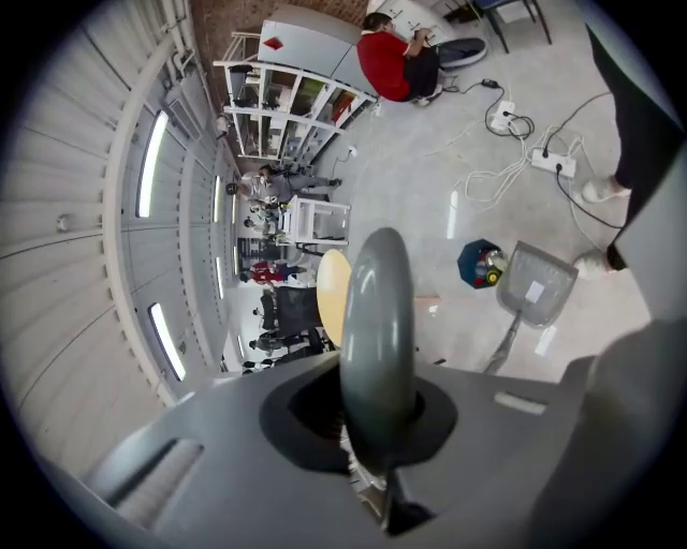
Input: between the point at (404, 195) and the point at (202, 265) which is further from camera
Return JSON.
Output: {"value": "point at (202, 265)"}
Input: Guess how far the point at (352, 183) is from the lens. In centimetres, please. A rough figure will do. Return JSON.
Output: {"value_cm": 212}
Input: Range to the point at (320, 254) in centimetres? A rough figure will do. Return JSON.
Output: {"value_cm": 224}
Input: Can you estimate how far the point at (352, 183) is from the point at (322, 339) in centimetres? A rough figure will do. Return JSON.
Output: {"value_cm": 251}
